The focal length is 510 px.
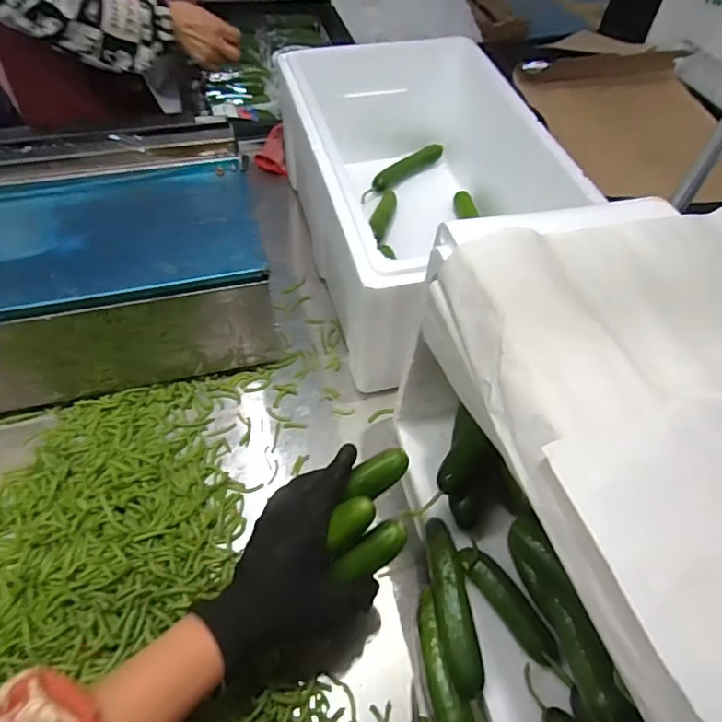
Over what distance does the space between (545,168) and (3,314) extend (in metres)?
0.590

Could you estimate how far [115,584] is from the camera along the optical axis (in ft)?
1.495

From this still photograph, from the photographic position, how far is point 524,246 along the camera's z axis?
347mm

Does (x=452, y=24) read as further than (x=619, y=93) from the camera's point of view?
Yes

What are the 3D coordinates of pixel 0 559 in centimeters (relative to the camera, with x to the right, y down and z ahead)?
(-34.4, 18.9, 48.9)

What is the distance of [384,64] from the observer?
759mm

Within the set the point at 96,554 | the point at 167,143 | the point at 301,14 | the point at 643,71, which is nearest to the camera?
the point at 96,554

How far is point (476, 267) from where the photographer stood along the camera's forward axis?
34.0 cm

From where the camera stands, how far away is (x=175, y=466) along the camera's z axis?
0.555m

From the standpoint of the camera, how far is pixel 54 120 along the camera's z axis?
96.1 cm

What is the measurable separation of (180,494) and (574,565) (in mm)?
410

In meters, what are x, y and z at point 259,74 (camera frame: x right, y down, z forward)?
(-0.208, -0.587, 1.049)

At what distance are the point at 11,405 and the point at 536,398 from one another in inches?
23.12

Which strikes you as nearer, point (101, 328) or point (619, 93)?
point (101, 328)

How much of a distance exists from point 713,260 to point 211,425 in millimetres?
503

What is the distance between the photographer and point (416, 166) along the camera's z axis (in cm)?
84.6

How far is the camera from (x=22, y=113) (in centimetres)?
95.0

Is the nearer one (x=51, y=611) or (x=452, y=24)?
(x=51, y=611)

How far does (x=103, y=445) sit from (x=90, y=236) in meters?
0.223

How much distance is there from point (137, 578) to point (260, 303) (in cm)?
35.2

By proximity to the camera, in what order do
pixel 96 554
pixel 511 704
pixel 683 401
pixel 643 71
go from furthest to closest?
pixel 643 71
pixel 96 554
pixel 511 704
pixel 683 401

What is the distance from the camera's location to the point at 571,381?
0.932ft

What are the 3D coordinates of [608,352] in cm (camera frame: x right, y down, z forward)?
(14.4, -0.5, 29.8)
